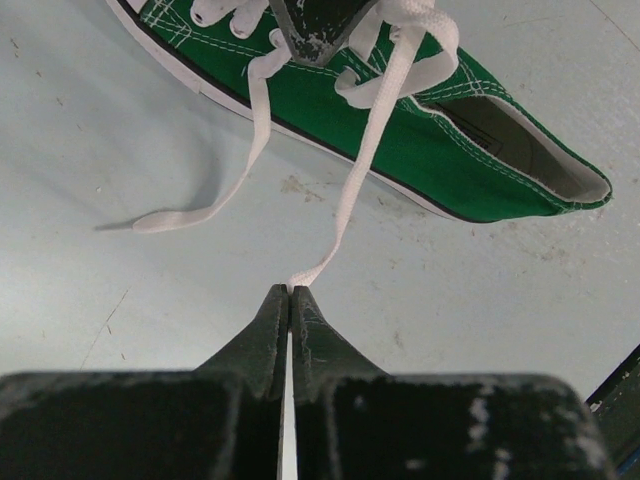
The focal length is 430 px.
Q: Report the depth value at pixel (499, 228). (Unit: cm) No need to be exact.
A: Somewhere near 27 centimetres.
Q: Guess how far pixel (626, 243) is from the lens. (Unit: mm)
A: 287 millimetres or so.
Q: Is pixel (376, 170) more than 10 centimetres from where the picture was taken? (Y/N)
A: Y
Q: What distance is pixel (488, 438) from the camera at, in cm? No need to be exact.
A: Approximately 3 centimetres.
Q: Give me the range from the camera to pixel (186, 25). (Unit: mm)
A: It's 179 millimetres away.
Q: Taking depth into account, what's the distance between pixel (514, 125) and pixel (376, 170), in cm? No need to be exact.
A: About 7 centimetres apart.
